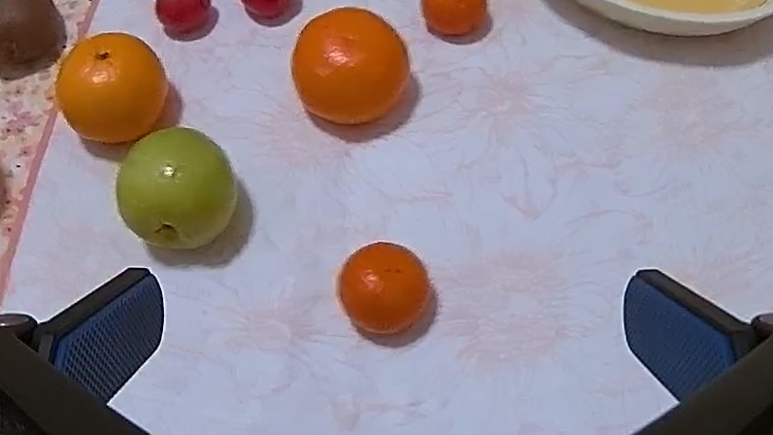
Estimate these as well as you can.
Measured against the small tangerine, the green apple falls to the left in the image.
Looking at the image, the small tangerine is positioned relative to the green apple in this vertical direction: down.
